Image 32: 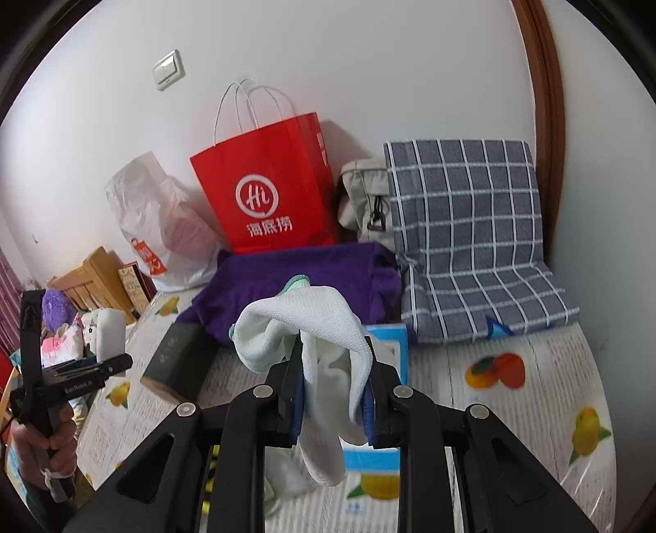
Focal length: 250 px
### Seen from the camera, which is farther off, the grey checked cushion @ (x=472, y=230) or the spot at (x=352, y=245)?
the spot at (x=352, y=245)

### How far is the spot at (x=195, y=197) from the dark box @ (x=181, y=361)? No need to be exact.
0.45 meters

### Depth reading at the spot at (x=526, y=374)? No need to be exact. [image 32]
0.22 meters

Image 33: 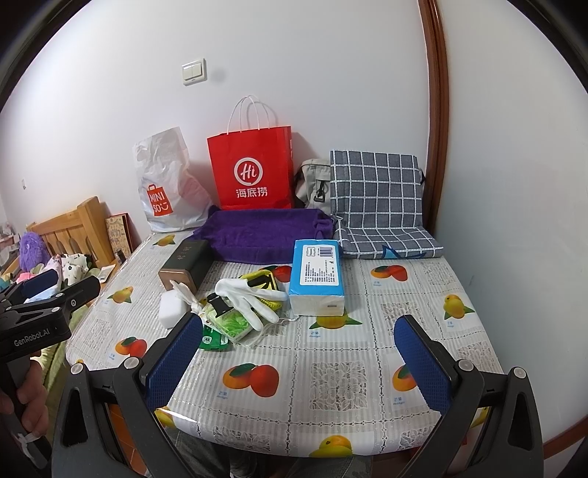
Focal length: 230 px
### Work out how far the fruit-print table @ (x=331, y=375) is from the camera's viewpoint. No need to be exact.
0.28 meters

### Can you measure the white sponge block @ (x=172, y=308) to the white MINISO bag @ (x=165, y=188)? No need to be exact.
0.37 meters

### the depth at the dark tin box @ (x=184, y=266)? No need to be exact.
0.41 meters

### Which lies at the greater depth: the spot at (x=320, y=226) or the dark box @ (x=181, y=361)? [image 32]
the spot at (x=320, y=226)

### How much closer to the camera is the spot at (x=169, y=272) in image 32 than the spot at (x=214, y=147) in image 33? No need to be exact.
0.10 meters

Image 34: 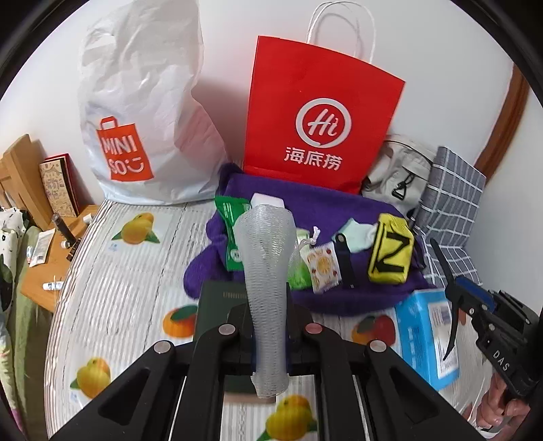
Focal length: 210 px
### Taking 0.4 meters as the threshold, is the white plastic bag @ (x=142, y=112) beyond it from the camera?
no

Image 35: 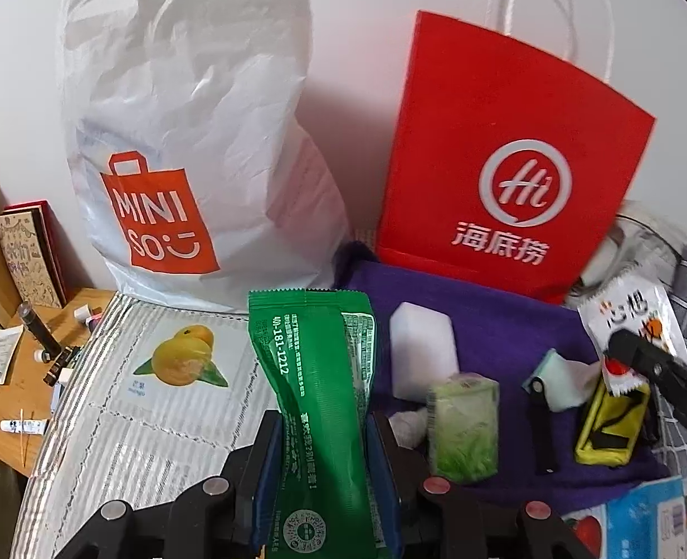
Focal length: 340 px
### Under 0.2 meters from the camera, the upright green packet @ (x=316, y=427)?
yes

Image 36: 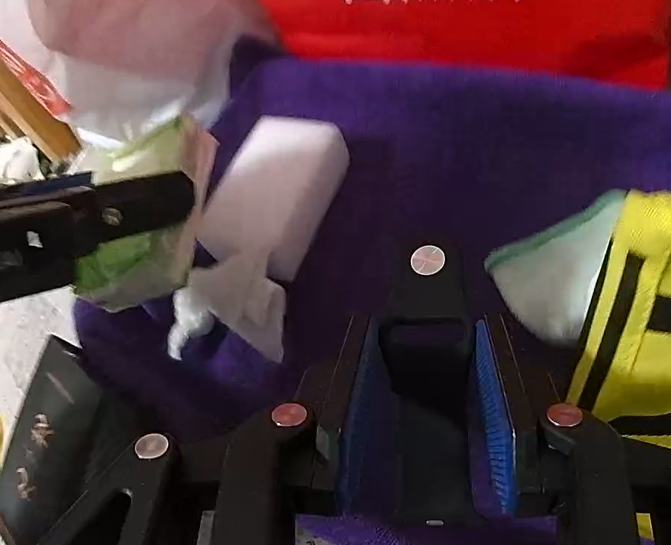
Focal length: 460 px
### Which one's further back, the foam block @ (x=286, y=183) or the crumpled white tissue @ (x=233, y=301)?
the foam block

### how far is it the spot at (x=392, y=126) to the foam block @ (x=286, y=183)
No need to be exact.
0.07 meters

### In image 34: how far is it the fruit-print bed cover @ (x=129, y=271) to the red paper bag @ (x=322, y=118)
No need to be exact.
0.35 meters

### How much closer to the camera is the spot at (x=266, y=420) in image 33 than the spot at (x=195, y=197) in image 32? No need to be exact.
0.33 meters

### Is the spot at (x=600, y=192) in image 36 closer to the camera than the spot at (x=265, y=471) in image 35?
no

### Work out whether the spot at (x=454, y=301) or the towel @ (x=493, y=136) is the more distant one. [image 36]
the towel @ (x=493, y=136)

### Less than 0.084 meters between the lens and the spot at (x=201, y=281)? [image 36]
no

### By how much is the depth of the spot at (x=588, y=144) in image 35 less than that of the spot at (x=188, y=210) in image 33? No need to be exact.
0.40 meters

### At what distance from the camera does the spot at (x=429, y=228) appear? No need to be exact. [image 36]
0.21 meters

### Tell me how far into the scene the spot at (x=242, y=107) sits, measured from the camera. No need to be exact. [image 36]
0.26 meters

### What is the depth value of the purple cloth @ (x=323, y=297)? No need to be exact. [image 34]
0.24 meters

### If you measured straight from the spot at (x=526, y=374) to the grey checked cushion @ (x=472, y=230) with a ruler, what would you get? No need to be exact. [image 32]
0.22 meters

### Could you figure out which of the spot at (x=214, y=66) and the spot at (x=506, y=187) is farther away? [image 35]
the spot at (x=506, y=187)

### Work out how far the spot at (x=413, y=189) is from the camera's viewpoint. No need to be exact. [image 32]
0.32 meters

